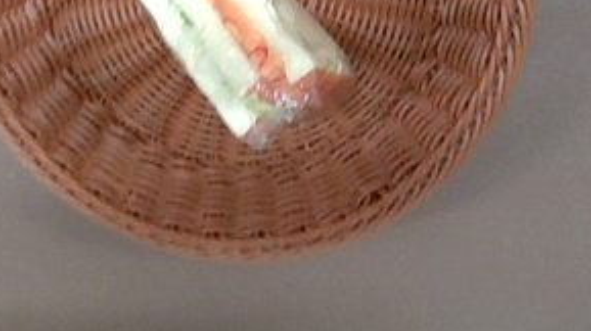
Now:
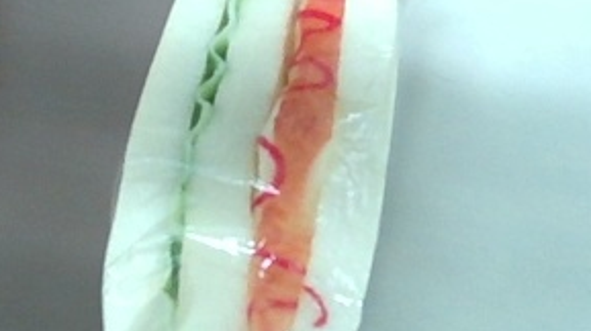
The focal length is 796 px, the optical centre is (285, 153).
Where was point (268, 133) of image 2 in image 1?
out of view
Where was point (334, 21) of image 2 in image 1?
out of view
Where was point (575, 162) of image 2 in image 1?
out of view
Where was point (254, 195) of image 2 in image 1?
out of view
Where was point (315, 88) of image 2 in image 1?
out of view
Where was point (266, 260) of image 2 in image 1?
out of view
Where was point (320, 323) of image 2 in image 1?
out of view
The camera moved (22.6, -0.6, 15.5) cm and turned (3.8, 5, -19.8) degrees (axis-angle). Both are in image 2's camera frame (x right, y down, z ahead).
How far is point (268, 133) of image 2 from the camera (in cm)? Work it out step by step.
Same point in image 1: out of view, so can't triangulate
Estimated depth ≈ 13.8 cm
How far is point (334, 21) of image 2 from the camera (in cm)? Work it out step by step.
Same point in image 1: out of view, so can't triangulate
Estimated depth ≈ 15.1 cm
